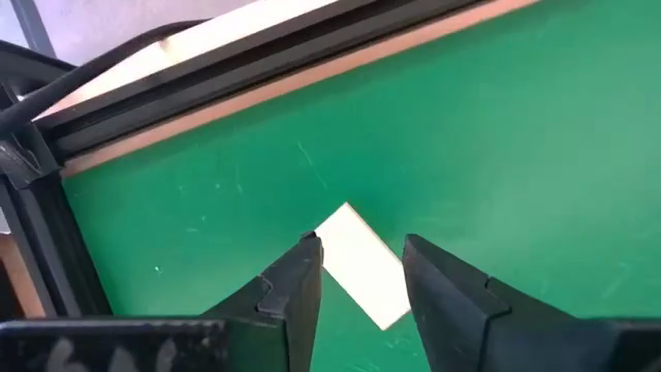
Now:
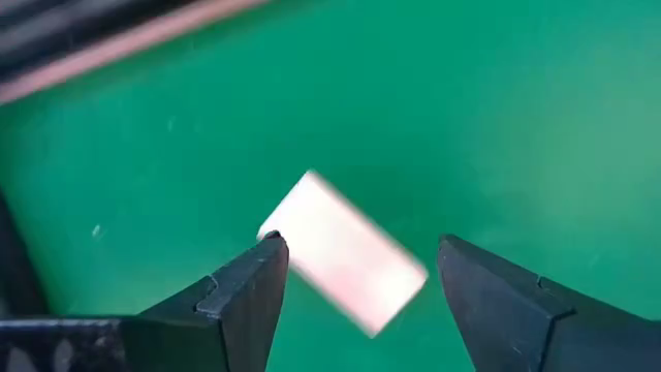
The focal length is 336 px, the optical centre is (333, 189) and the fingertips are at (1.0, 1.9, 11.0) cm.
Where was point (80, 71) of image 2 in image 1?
[145, 145]
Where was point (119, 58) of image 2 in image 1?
[174, 134]
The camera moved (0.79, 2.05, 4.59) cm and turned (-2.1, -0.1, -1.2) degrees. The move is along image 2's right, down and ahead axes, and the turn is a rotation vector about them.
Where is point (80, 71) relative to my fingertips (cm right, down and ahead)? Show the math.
Same point in image 1: (145, 145)
Lens distortion: small
With the camera's turn undone = (145, 145) rotated by (2.1, 0.1, 1.2) degrees = (146, 129)
Shift in x = 146 - 80 = 66 px
Pixels from centre = 146 - 333 = -187 px
Depth = (focal length · move right - pixels from centre · move ahead) / shift = (336 · 0.79 - (-187) · 4.59) / 66 = (265.44 - (-858.33)) / 66 = 1123.77 / 66 = 17.0 cm
Right of the camera ≈ -13.0 cm
Down from the camera ≈ -6.0 cm
From the fingertips = (right, down, depth) - fingertips = (-13.0, -6.0, 17.0) - (1.0, 1.9, 11.0) = (-14.0, -7.9, 6.0) cm
Is that point where the fingertips would close? no
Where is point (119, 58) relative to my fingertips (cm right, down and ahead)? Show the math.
Same point in image 1: (174, 134)
Lens distortion: small
With the camera's turn undone = (174, 134) rotated by (2.1, 0.1, 1.2) degrees = (175, 118)
Shift in y = 118 - 58 = 60 px
Pixels from centre = 118 - 189 = -71 px
Depth = (focal length · move down - pixels from centre · move ahead) / shift = (336 · 2.05 - (-71) · 4.59) / 60 = (688.8 - (-325.89)) / 60 = 1014.69 / 60 = 16.9 cm
Right of the camera ≈ -10.9 cm
Down from the camera ≈ -6.7 cm
From the fingertips = (right, down, depth) - fingertips = (-10.9, -6.7, 16.9) - (1.0, 1.9, 11.0) = (-11.9, -8.6, 5.9) cm
Is that point where the fingertips would close? no
